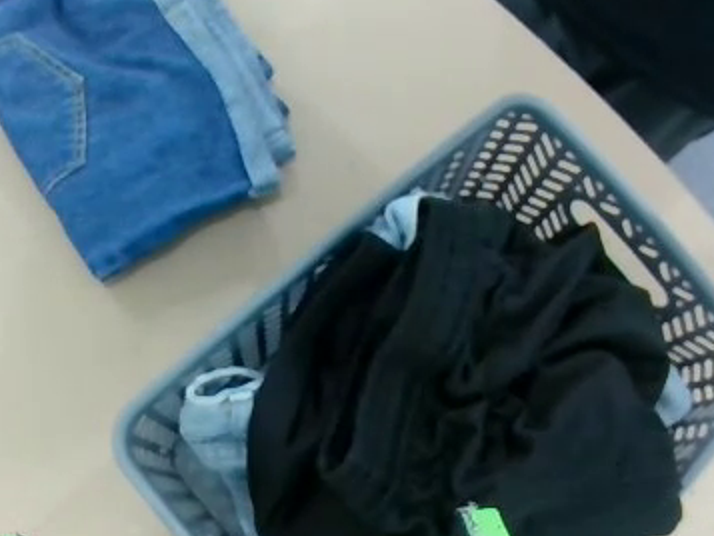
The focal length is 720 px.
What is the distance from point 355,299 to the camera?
0.362 meters

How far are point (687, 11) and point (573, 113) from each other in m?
0.179

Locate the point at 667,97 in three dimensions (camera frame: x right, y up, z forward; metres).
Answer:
(0.330, 0.187, 0.716)

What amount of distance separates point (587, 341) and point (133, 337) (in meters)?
0.281

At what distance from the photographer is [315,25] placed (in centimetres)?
55.3

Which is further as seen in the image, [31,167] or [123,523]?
[31,167]

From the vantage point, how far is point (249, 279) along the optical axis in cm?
48.0

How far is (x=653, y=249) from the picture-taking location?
0.402 m

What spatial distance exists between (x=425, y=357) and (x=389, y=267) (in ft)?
0.164

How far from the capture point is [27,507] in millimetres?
413

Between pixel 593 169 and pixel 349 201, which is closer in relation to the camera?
pixel 593 169

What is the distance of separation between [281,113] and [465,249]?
20.3 cm

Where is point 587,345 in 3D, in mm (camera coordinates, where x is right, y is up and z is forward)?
(121, -38, 368)

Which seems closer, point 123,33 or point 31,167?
point 31,167

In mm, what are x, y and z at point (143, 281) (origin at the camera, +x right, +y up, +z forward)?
(-142, -7, 470)

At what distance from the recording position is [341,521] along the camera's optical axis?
14.32 inches

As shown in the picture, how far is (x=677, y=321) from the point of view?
0.419 metres

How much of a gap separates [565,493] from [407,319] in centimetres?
10.9

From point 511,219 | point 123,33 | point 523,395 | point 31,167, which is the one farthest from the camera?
point 123,33

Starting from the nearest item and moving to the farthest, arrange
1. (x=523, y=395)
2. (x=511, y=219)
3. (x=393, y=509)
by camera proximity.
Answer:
(x=393, y=509)
(x=523, y=395)
(x=511, y=219)

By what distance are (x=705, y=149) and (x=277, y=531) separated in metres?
1.647

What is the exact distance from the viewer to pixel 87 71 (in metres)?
0.480

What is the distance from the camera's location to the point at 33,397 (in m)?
0.435
